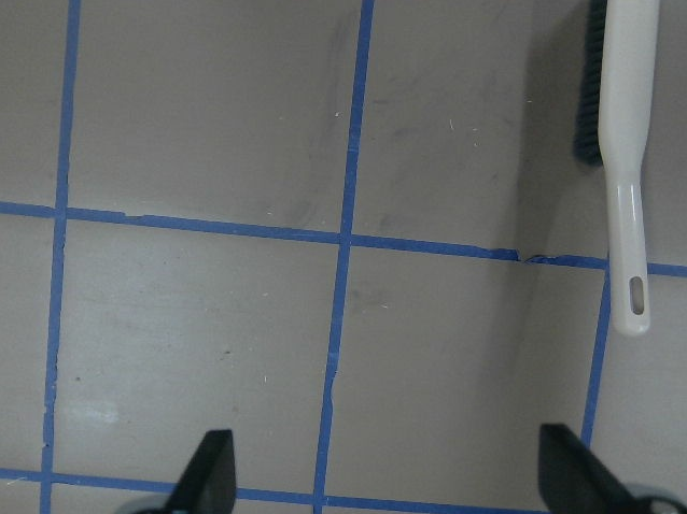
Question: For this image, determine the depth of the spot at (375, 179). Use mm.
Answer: About 430mm

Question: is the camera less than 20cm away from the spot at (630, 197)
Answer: No

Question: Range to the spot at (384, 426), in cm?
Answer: About 44.9cm

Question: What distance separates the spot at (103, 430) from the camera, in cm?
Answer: About 44.3cm

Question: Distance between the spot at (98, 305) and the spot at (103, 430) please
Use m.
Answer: About 0.113m

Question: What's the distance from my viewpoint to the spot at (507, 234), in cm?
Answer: About 43.7cm

